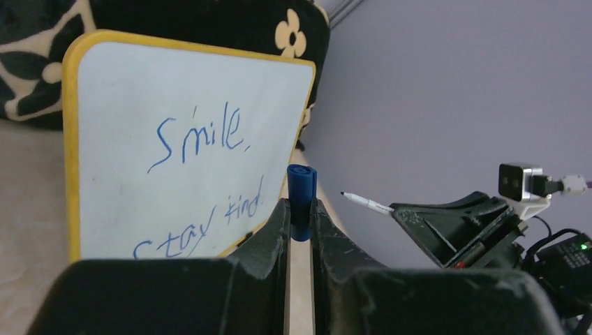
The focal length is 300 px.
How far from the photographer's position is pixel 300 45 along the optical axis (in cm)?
57.7

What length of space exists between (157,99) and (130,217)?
0.10m

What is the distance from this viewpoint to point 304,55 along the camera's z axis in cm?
59.8

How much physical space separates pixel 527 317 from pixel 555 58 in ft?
2.67

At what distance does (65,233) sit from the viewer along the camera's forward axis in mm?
319

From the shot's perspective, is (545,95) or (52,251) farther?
(545,95)

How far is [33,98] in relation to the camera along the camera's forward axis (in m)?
0.32

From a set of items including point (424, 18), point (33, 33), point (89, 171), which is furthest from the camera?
point (424, 18)

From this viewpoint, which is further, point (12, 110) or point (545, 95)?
point (545, 95)

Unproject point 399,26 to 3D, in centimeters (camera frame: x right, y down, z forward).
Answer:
(25.4, -36.2, 77.1)

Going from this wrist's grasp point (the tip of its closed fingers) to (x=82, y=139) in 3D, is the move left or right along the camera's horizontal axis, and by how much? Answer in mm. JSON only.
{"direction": "left", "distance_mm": 137}

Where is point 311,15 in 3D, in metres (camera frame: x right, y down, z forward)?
(0.022, -0.319, 0.627)

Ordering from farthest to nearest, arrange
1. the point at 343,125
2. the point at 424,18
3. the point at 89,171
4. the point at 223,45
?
the point at 343,125, the point at 424,18, the point at 223,45, the point at 89,171

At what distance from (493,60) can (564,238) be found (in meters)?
0.49

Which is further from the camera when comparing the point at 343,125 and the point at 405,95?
the point at 343,125

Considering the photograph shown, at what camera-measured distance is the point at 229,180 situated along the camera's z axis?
1.205ft

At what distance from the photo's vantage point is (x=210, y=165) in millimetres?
321

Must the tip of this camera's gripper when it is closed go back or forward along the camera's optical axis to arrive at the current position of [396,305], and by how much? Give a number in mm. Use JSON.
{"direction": "back", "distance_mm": 111}

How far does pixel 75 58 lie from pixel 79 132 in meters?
0.04

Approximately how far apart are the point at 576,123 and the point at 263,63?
2.194 ft

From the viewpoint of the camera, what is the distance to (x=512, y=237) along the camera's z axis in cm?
32.4

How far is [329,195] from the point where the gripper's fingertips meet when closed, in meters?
0.77

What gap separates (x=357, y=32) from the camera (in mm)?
827

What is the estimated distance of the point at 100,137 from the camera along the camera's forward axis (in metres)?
0.20

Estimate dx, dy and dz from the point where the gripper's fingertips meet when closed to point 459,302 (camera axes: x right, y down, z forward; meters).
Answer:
(0.017, -0.005, -0.118)

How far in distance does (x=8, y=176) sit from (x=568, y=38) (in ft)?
3.08

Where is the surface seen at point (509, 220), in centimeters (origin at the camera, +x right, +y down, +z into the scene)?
(23.0, 5.8, 33.0)
